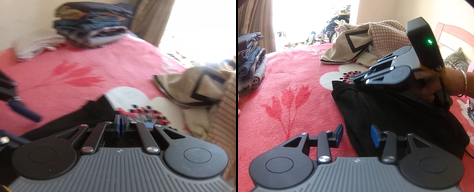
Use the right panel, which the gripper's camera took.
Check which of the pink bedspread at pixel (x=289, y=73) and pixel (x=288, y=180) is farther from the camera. The pink bedspread at pixel (x=289, y=73).
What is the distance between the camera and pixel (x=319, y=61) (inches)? 15.3 in.
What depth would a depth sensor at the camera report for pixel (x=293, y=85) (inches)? 10.0 in.
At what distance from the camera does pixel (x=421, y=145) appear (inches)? 2.8 in.
